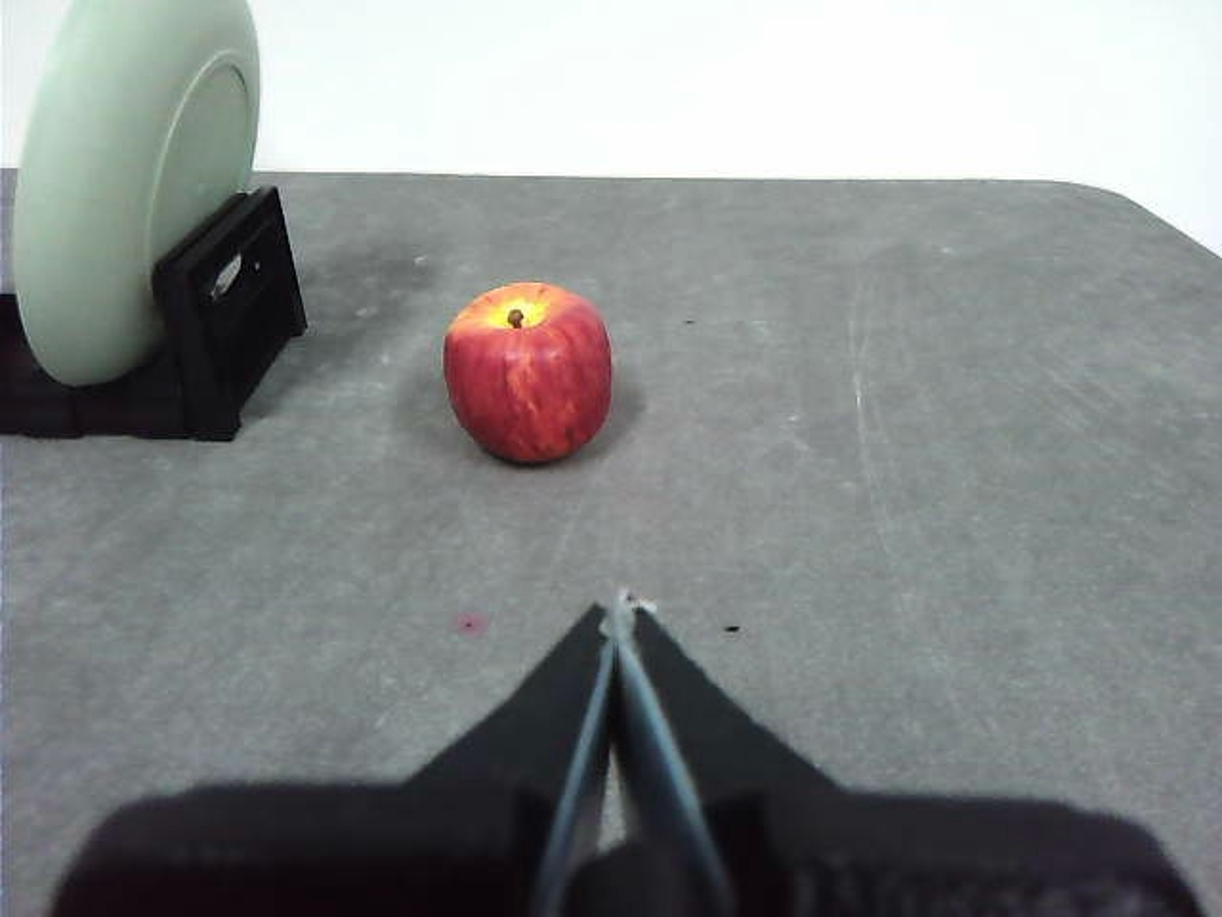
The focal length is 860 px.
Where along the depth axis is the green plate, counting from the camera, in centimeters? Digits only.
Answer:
31.0
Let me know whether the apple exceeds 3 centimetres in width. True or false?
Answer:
true
